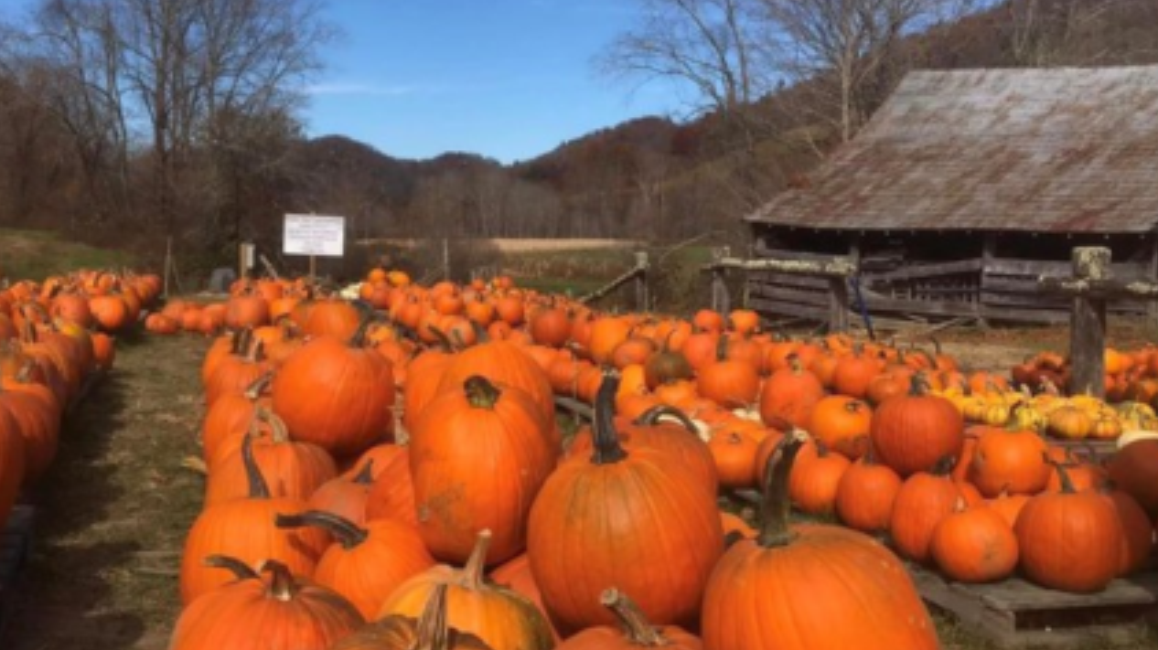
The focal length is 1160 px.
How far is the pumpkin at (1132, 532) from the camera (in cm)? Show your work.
Endpoints: (1116, 489), (1132, 572)
Actual size ≈ 37.4 cm
Size in the image = √((1132 − 1116)² + (572 − 489)²) = 85 px
Depth = focal length × actual size ÷ size in the image = 1160 × 37.4 ÷ 85 = 510.4 cm
